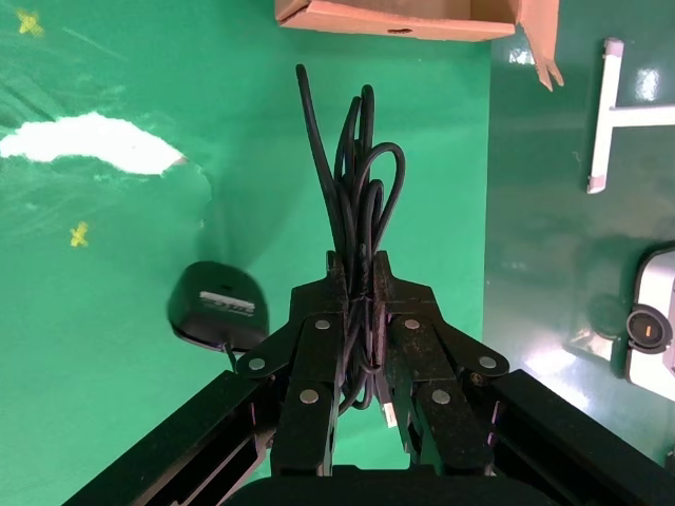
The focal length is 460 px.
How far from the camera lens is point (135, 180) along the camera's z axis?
29.6cm

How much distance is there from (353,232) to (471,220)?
306mm

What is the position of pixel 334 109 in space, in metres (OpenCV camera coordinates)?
(-0.002, -0.108, 0.348)

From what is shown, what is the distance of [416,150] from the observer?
38.8 cm

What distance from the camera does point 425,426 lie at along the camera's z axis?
0.08 m

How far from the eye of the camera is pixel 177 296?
30.6cm

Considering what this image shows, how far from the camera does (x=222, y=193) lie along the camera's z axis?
0.32 m

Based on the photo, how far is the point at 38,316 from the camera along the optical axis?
0.29m

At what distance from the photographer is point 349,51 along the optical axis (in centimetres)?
34.5

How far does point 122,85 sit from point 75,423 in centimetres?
22.9

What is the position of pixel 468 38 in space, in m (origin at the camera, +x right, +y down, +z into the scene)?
(0.105, -0.172, 0.371)

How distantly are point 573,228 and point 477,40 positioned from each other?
0.30 meters

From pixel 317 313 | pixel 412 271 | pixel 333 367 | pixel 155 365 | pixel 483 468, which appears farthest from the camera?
pixel 412 271

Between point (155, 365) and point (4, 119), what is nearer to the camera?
point (4, 119)

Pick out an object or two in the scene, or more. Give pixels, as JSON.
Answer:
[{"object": "bundled mouse cable", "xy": [357, 179]}]

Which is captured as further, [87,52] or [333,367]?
[87,52]

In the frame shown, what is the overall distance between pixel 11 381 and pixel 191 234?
0.483 feet

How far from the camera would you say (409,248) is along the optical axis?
1.329 ft
